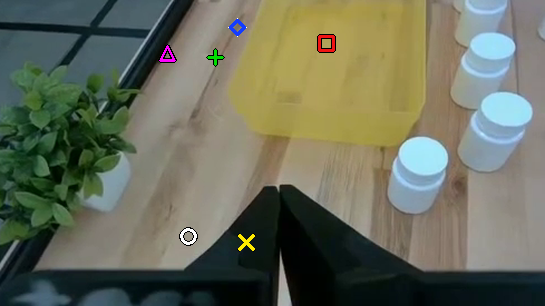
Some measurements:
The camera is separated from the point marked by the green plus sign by 49.3 cm.
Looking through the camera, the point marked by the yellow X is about 6.9 cm away.
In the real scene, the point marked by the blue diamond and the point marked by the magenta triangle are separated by 11.0 cm, point to point.
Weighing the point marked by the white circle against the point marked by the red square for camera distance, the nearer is the point marked by the white circle.
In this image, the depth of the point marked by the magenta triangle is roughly 51.4 cm.
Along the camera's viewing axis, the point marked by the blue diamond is 52.0 cm out.
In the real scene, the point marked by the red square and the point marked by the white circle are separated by 29.6 cm, point to point.
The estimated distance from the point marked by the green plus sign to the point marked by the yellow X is 45.6 cm.
